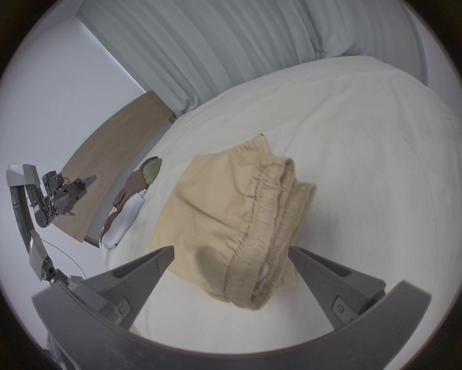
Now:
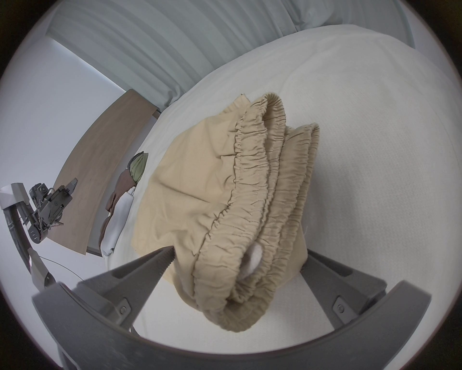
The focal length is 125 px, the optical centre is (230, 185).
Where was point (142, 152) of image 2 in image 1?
[156, 157]
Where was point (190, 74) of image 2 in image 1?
[210, 86]
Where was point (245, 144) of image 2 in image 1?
[264, 193]
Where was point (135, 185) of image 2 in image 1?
[146, 188]
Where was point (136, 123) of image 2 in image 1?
[152, 125]
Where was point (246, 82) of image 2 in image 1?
[264, 115]
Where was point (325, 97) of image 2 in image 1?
[328, 153]
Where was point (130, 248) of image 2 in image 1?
[139, 247]
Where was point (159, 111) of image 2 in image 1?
[174, 117]
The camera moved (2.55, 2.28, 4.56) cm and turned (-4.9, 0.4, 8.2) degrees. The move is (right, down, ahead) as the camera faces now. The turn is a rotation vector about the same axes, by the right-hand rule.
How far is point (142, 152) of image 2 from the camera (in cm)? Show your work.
Match in image 1: (156, 157)
Lens distortion: too large to triangulate
Estimated depth ≈ 53.9 cm
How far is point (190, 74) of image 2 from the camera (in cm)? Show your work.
Match in image 1: (210, 86)
Lens distortion: too large to triangulate
Estimated depth ≈ 86.5 cm
